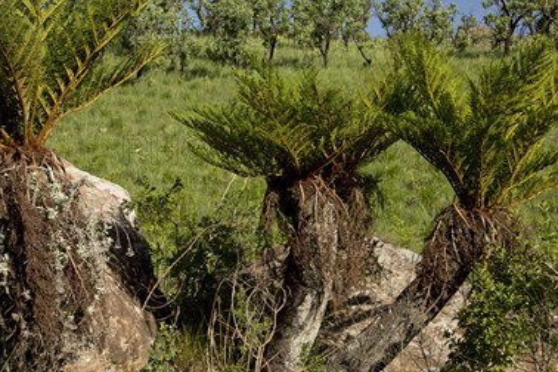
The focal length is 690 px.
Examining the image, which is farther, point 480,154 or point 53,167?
point 480,154

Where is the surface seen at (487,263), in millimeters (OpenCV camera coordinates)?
(1483, 551, 4956)

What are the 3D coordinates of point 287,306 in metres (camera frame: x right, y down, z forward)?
(0.06, 0.95, 5.48)

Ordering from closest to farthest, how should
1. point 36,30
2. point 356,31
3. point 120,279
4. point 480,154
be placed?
point 36,30 → point 480,154 → point 120,279 → point 356,31

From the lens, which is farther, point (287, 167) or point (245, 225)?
point (245, 225)

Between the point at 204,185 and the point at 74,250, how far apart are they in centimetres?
777

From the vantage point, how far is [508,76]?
4739mm

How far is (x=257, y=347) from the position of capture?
17.6 feet

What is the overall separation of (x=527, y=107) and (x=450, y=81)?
57 centimetres

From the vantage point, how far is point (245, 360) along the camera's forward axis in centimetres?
564

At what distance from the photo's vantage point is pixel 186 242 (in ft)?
22.1

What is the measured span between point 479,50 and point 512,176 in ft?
81.8

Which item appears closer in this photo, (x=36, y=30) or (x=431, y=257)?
(x=36, y=30)

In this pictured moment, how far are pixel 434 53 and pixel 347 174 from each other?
1127 millimetres

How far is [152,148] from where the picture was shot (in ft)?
45.5

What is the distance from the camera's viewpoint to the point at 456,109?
16.5 feet

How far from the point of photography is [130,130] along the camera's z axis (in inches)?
601

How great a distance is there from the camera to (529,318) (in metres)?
4.86

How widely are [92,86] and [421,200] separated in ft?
27.1

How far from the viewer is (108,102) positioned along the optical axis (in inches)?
713

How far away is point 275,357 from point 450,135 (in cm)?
215

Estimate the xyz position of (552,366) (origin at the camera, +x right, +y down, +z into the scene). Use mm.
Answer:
(1954, 1291, 4983)

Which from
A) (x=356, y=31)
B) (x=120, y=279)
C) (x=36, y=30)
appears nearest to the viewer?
(x=36, y=30)
